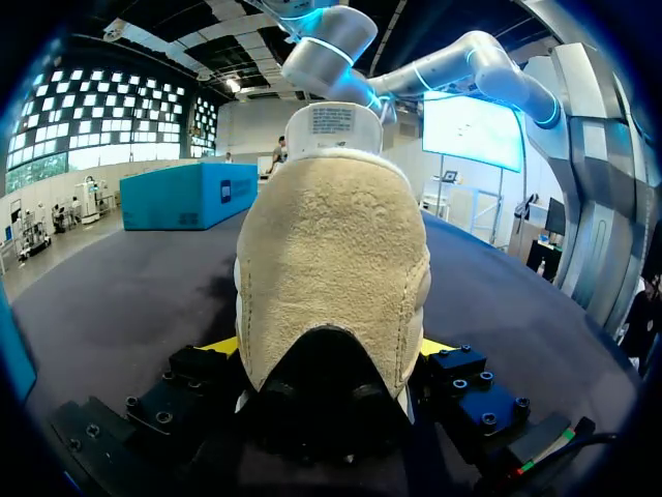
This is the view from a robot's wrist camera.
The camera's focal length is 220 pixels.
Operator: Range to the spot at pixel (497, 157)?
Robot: 1.39 meters
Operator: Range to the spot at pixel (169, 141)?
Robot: 4.38 meters
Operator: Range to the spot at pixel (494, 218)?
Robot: 2.40 meters
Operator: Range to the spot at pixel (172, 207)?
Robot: 0.38 meters
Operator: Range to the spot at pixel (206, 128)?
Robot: 5.36 meters
